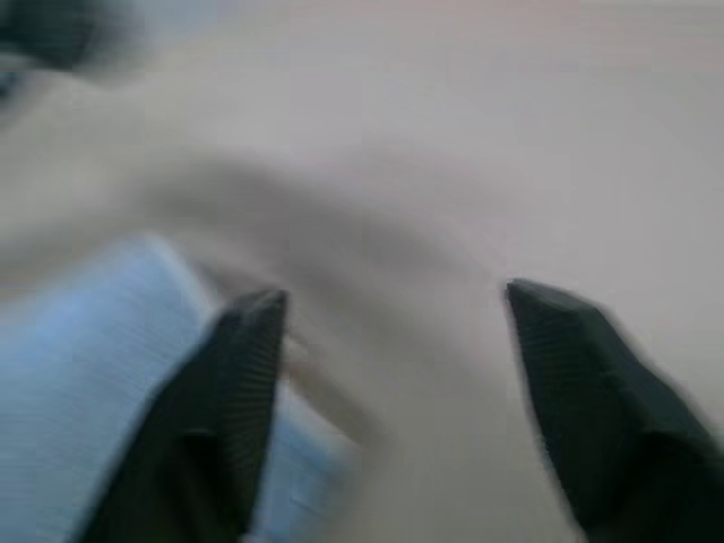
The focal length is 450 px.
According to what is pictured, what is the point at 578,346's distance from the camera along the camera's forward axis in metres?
0.07

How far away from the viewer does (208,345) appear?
0.243 ft

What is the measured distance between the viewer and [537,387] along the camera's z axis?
0.281 ft

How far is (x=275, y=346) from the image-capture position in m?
0.09

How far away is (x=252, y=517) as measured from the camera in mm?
72

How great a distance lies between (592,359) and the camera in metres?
0.07

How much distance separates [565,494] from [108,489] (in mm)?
70

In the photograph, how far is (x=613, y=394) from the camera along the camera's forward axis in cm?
6.4

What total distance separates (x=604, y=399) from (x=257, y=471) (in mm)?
56

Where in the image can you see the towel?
(79, 386)

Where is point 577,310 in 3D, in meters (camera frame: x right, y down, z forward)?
(0.038, 0.007, 0.077)

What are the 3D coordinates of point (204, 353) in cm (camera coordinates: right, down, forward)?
(-2.5, 1.3, 7.2)

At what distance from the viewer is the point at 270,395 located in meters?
0.08

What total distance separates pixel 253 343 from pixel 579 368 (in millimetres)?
54
